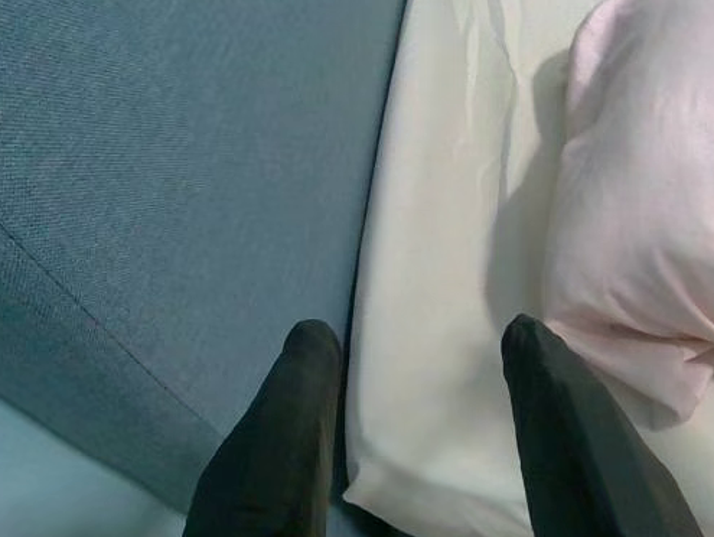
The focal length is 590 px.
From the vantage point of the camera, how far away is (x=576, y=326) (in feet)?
1.176

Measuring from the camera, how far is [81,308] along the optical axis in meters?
0.208

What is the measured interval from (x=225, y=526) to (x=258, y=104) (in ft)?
0.920

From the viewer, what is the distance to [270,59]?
327mm

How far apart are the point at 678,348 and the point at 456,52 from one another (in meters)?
0.390

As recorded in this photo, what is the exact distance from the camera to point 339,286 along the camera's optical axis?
466 mm

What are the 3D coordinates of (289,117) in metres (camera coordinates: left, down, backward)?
(0.041, -0.092, -0.356)

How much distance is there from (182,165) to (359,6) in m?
0.319

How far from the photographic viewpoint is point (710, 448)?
35.0cm

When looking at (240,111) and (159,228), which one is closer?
(159,228)

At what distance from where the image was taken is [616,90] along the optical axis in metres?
0.387

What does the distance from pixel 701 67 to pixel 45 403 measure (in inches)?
14.88

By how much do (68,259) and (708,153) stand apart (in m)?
0.309

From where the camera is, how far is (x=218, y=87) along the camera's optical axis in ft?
0.900

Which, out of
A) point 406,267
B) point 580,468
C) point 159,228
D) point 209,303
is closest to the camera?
point 580,468

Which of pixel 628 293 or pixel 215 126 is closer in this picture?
pixel 215 126

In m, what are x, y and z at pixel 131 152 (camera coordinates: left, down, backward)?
(0.083, -0.043, -0.219)

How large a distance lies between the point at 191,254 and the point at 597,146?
25.5cm

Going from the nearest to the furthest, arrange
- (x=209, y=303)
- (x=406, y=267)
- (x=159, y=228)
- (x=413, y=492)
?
(x=159, y=228), (x=209, y=303), (x=413, y=492), (x=406, y=267)

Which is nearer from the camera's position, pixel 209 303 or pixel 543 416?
pixel 543 416

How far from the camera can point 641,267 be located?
0.320 meters

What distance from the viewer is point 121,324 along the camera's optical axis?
8.92 inches

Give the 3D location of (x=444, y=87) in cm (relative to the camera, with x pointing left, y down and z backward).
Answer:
(-8.8, -18.1, -57.9)
